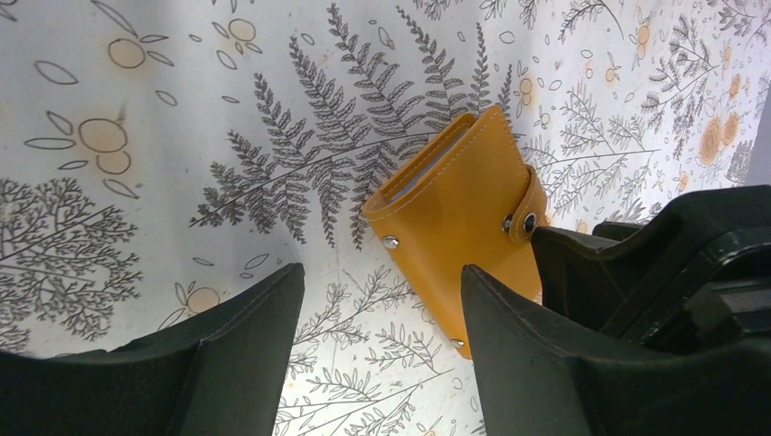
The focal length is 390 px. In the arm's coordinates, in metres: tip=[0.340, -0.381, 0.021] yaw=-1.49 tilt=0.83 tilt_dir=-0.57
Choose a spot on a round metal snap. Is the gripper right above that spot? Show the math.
Round metal snap: at (389, 241)
Spot straight below the gripper: (356, 257)
Gap right in the image ≈ 0.010 m
Gap up in the image ≈ 0.008 m
Image right, in the arm's axes = (cos(yaw), sin(yaw)) = (cos(-1.49), sin(-1.49)) = (0.081, -0.997)
Image up, in the arm's axes = (-sin(yaw), cos(yaw)) = (0.997, 0.081)
Move = gap right × image right + gap up × image up = 0.010 × (0.081, -0.997) + 0.008 × (0.997, 0.081) = (0.009, -0.009) m
New position = tip + move = (0.340, -0.381) + (0.009, -0.009) = (0.349, -0.390) m
Distance to move = √(0.009² + (-0.009)²) = 0.013 m
Lined up (within 0.02 m)? 0.013 < 0.02, so yes
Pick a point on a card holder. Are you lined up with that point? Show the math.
Card holder: at (454, 213)
Spot straight below the gripper: (356, 257)
Gap right in the image ≈ 0.038 m
Gap up in the image ≈ 0.018 m
Image right, in the arm's axes = (cos(yaw), sin(yaw)) = (cos(-1.49), sin(-1.49)) = (0.081, -0.997)
Image up, in the arm's axes = (-sin(yaw), cos(yaw)) = (0.997, 0.081)
Move = gap right × image right + gap up × image up = 0.038 × (0.081, -0.997) + 0.018 × (0.997, 0.081) = (0.021, -0.036) m
New position = tip + move = (0.340, -0.381) + (0.021, -0.036) = (0.361, -0.417) m
Distance to move = √(0.021² + (-0.036)²) = 0.042 m
Lined up (within 0.02 m)? 0.042 ≥ 0.02, so no
